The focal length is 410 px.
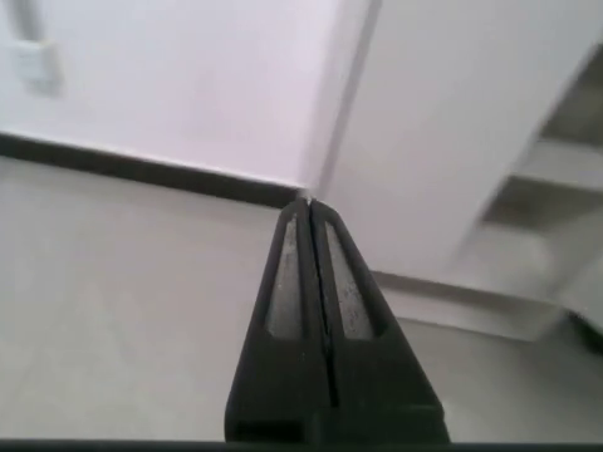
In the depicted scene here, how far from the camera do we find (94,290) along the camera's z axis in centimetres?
68.2

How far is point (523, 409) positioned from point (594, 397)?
0.149 metres

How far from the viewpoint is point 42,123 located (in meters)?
0.777

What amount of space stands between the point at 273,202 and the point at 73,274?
40.7cm

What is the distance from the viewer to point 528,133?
49.3 cm

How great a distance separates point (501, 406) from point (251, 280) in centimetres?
47.5

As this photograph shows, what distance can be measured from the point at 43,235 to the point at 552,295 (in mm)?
894

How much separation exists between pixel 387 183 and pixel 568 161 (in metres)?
0.306

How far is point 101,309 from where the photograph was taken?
0.663 meters

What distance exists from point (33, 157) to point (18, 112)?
0.316 ft

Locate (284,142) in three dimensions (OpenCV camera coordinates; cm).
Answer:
(-3.5, -16.0, 78.8)

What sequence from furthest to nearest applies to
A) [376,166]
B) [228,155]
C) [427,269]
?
[228,155]
[427,269]
[376,166]

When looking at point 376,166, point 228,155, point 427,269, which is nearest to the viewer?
point 376,166

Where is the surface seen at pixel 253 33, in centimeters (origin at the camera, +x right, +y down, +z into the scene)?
(-8.0, -31.0, 65.8)

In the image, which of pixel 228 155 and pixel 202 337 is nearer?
pixel 202 337

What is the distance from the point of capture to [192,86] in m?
0.718

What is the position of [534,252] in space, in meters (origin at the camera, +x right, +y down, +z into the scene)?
(0.408, 0.048, 0.749)

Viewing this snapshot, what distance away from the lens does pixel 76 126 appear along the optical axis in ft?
2.557

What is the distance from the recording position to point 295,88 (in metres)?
0.715

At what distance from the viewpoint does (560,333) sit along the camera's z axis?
32.45 inches

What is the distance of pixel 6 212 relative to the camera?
0.745m

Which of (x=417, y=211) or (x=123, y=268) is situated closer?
(x=417, y=211)
